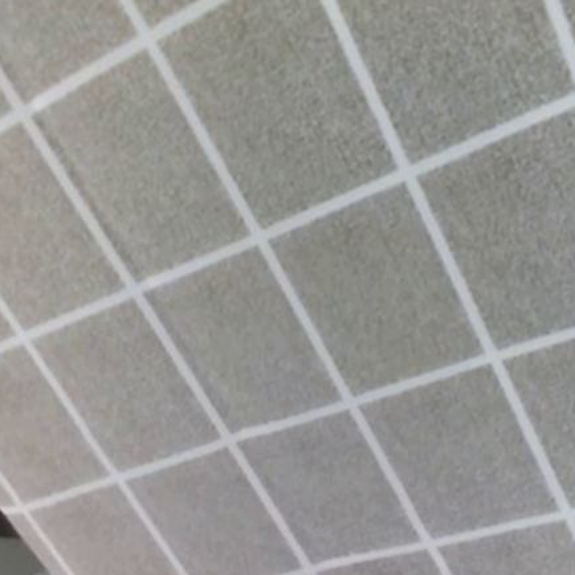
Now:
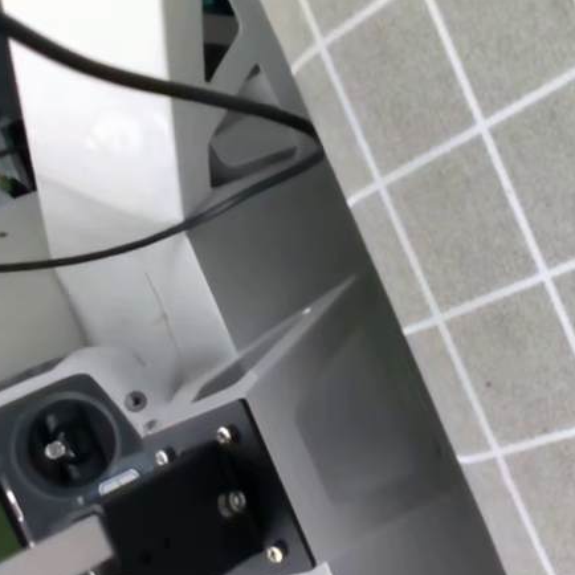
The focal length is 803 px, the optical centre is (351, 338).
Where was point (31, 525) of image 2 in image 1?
out of view
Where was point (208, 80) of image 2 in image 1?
out of view
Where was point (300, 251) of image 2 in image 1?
out of view
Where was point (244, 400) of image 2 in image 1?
out of view
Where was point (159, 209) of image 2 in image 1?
out of view
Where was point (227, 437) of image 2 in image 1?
out of view
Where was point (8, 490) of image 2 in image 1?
out of view
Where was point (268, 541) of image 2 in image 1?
out of view
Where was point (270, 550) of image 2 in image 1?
out of view
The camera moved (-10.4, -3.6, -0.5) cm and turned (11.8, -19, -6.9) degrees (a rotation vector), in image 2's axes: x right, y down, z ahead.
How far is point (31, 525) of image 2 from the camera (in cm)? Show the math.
Same point in image 1: out of view, so can't triangulate
Depth ≈ 38.7 cm
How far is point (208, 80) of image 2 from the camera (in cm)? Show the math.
Same point in image 1: out of view, so can't triangulate
Depth ≈ 38.9 cm
